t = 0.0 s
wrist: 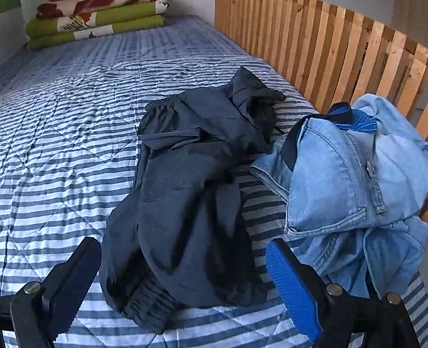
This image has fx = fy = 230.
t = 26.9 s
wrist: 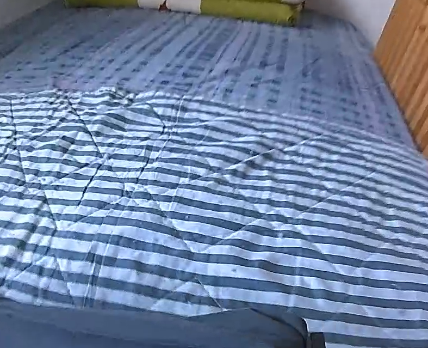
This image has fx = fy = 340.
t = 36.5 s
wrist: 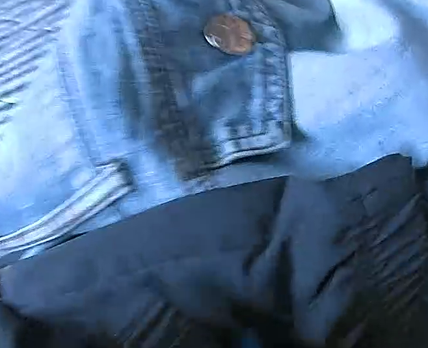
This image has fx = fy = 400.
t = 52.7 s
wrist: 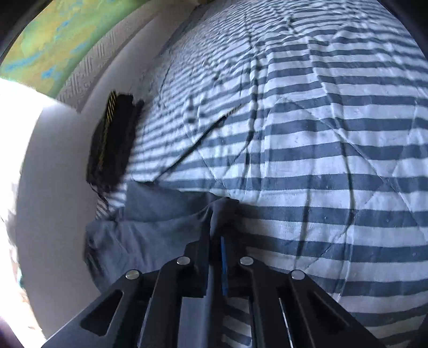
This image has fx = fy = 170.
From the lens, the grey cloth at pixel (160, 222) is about 7in away.
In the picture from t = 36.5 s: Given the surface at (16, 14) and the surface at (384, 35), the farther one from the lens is the surface at (16, 14).
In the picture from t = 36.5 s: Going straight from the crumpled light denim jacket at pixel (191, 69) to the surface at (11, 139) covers 3in.
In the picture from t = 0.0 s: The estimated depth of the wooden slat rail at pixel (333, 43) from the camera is 17in.
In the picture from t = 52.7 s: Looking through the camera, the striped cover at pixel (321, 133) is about 4in away.
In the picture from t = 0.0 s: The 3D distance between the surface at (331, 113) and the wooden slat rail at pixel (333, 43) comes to 10in.
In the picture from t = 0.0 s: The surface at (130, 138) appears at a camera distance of 15in.
